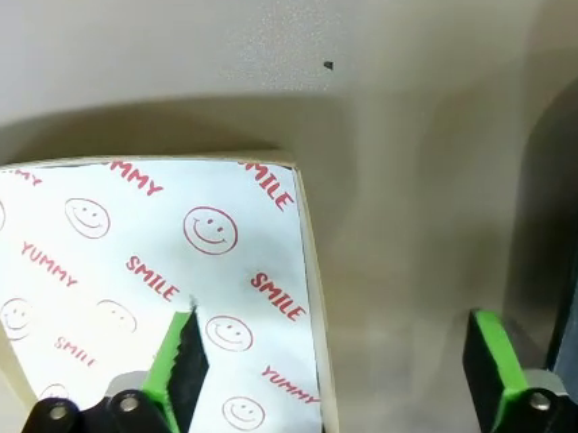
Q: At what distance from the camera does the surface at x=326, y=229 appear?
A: 146 mm
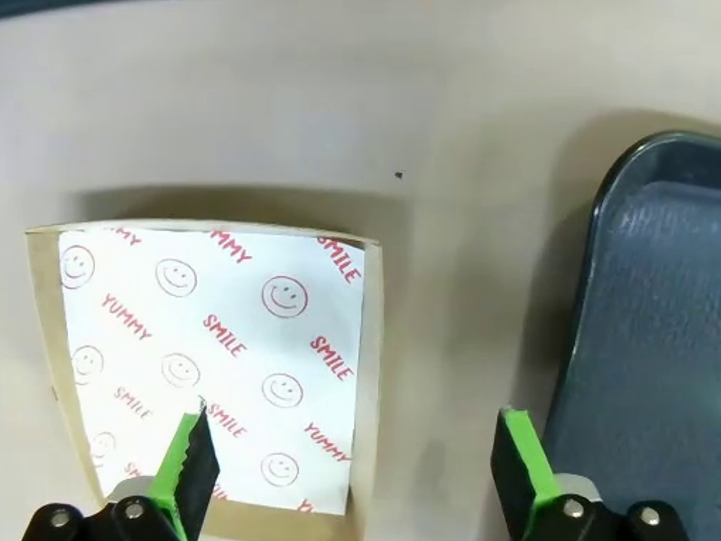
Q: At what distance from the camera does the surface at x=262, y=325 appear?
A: 197 mm
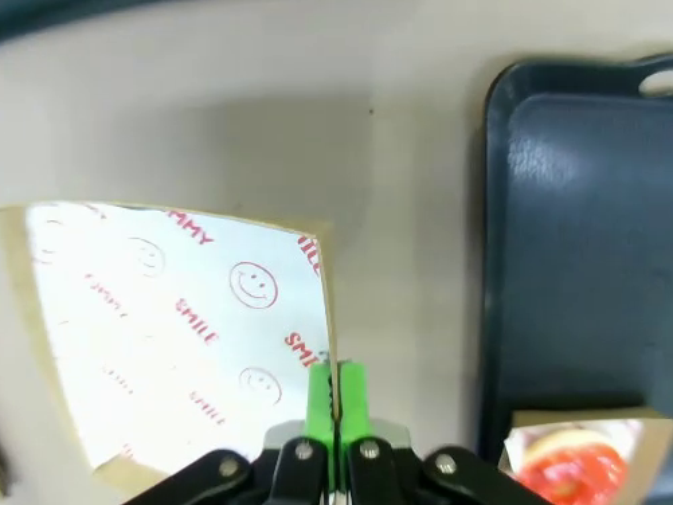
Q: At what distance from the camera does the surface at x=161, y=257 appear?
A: 143 mm
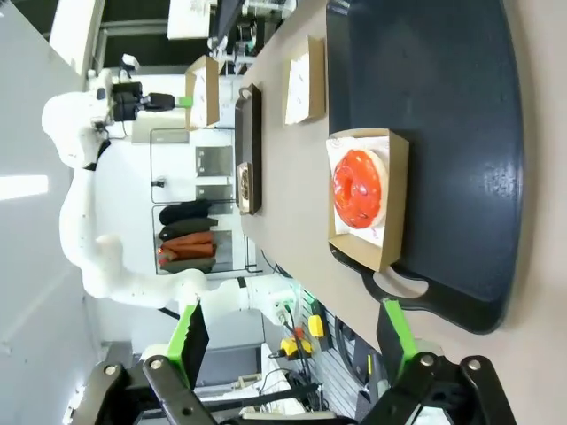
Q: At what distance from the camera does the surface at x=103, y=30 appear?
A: 3627 mm
